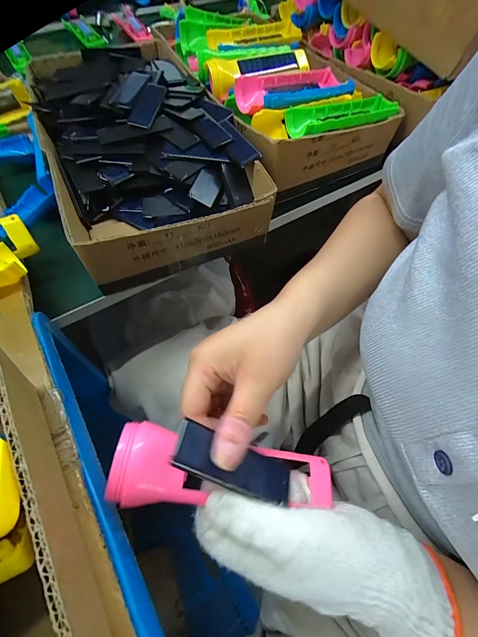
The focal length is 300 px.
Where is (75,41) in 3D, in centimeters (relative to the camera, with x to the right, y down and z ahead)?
(-39.4, -66.9, 72.5)

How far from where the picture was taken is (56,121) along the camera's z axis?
0.400 meters

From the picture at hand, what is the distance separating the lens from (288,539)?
169 mm

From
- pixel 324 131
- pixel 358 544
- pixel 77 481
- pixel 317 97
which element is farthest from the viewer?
pixel 317 97

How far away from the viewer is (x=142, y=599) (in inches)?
6.93

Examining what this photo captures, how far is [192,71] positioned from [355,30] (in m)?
0.263

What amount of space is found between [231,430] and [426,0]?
1.836ft

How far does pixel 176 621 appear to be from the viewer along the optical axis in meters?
0.742

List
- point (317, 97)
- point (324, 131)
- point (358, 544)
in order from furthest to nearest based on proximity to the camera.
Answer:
point (317, 97) → point (324, 131) → point (358, 544)

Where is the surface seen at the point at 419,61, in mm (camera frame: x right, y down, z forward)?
(260, -370, 432)

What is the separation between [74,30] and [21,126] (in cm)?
46.1

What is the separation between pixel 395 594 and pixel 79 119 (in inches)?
22.01

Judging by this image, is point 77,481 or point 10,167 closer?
point 77,481

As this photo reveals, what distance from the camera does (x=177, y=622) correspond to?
2.429 ft

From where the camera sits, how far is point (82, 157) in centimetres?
37.2

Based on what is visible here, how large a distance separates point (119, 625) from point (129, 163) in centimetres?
42.5

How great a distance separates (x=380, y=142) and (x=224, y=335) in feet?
1.317

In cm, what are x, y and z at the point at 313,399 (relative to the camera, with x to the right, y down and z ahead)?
(9.8, 10.7, 39.7)

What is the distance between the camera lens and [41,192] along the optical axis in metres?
0.412

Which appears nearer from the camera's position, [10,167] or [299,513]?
[299,513]

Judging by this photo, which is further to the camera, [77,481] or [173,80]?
[173,80]

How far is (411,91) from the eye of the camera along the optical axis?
42.0 centimetres

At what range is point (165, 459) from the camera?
198mm
